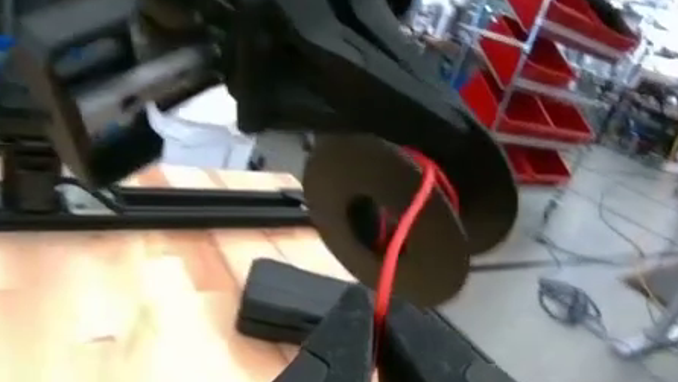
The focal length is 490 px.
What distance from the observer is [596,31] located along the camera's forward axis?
118.55 inches

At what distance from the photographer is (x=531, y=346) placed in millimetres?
2032

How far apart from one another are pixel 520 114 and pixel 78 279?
119.69 inches

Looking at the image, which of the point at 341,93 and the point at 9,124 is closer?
the point at 341,93

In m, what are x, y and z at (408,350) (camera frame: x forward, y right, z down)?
(0.076, 0.011, 0.025)

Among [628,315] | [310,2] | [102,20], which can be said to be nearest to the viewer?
[102,20]

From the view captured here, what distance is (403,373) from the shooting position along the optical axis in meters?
0.077

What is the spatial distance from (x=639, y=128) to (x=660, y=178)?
0.751 meters

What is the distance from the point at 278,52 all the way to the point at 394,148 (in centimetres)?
4.9

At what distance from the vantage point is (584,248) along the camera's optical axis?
3341mm

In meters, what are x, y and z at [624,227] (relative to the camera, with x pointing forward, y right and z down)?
(3.880, 2.235, 0.291)

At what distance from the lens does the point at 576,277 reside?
2.860m

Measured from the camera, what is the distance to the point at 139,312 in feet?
1.399

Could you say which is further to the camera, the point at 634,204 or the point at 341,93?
the point at 634,204

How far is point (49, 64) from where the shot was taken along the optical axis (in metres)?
0.123

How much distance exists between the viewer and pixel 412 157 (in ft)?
0.515

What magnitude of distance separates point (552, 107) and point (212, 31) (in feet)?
11.500
